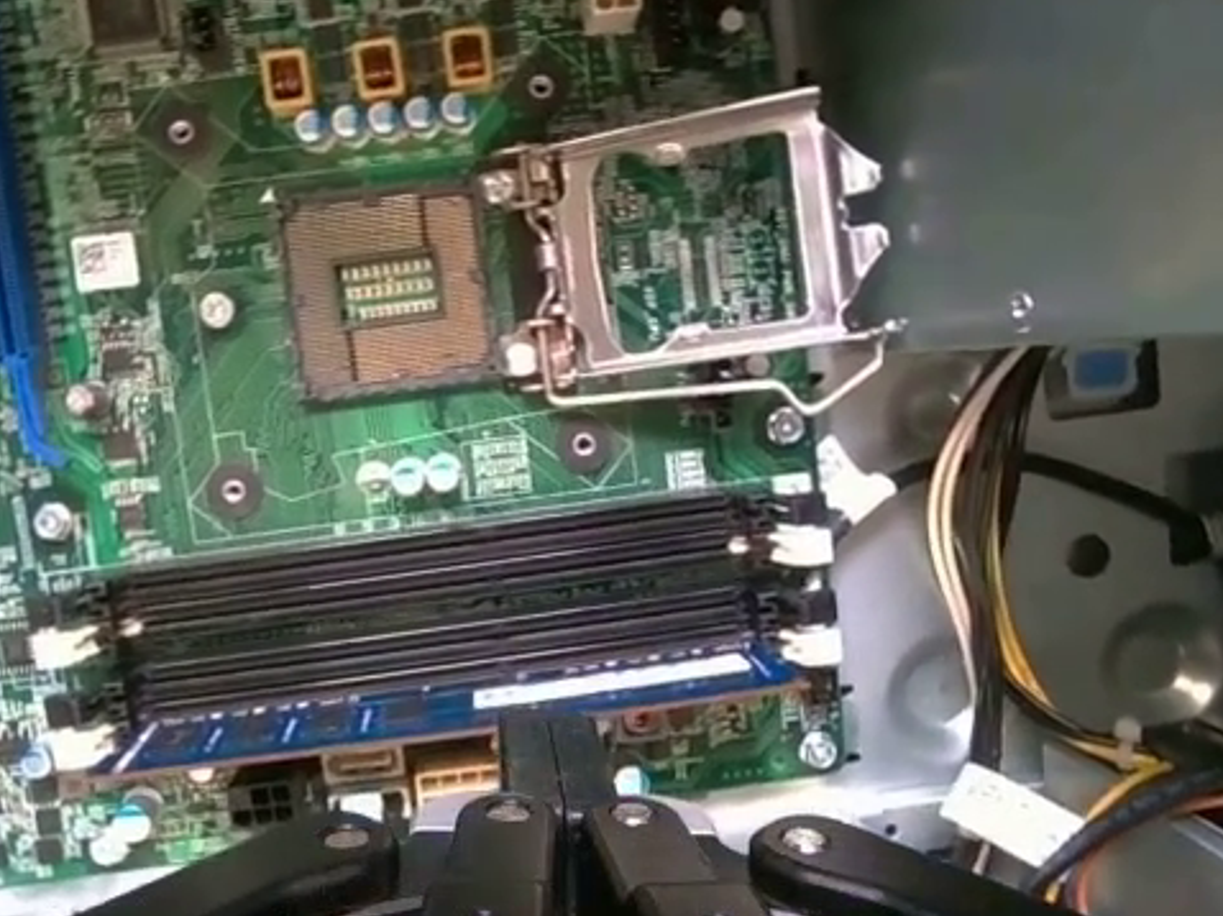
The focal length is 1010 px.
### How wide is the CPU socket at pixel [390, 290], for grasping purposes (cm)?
4.0 centimeters

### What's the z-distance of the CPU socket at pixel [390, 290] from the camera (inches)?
8.3 inches

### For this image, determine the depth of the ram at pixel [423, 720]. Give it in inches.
7.7 inches

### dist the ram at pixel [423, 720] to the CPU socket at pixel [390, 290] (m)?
0.087 meters

